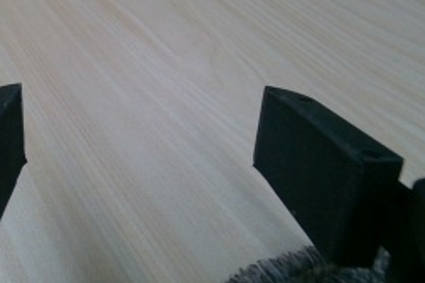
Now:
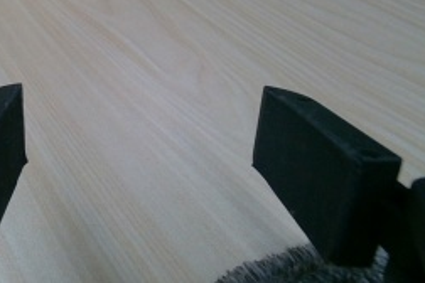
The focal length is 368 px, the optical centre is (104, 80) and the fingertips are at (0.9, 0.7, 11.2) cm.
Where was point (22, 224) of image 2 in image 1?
[22, 212]
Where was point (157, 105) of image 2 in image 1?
[166, 88]
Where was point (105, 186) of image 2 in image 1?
[110, 173]
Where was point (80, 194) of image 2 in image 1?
[83, 181]
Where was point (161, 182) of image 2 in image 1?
[169, 171]
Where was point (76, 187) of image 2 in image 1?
[80, 174]
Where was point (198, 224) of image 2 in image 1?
[208, 217]
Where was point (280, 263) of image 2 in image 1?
[298, 263]
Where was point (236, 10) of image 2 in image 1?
out of view
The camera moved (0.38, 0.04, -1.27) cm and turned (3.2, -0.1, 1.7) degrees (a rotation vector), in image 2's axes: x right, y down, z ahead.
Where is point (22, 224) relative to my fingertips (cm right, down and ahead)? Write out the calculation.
Same point in image 1: (22, 212)
Lens distortion: small
With the camera's turn undone = (22, 212) rotated by (-3.2, 0.1, -1.7) degrees = (25, 238)
Parallax in y = 238 - 224 = 14 px
Pixels from centre = 238 - 80 = 158 px
Depth = (focal length * move down - pixels from centre * move ahead) / parallax = (368 * 0.04 - 158 * (-1.27)) / 14 = (14.72 - (-200.66)) / 14 = 215.38 / 14 = 15.4 cm
Right of the camera = (x - centre x) * depth / focal length = (22 - 104) * 15.4 / 368 = -3.4 cm
Down from the camera = (y - centre y) * depth / focal length = (224 - 80) * 15.4 / 368 = 6.0 cm
From the fingertips = (right, down, depth) - fingertips = (-3.4, 6.0, 15.4) - (0.9, 0.7, 11.2) = (-4.3, 5.3, 4.2) cm
Between the fingers? no
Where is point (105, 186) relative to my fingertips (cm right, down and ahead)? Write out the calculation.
Same point in image 1: (110, 173)
Lens distortion: small
With the camera's turn undone = (110, 173) rotated by (-3.2, 0.1, -1.7) degrees = (114, 195)
Parallax in x = 114 - 105 = 9 px, too small to triangulate
Depth by eye: about 17.4 cm
Right of the camera = (x - centre x) * depth / focal length = (105 - 104) * 17.4 / 368 = 0.0 cm
Down from the camera = (y - centre y) * depth / focal length = (186 - 80) * 17.4 / 368 = 5.0 cm
From the fingertips = (right, down, depth) - fingertips = (0.0, 5.0, 17.4) - (0.9, 0.7, 11.2) = (-0.9, 4.3, 6.2) cm
Between the fingers? no
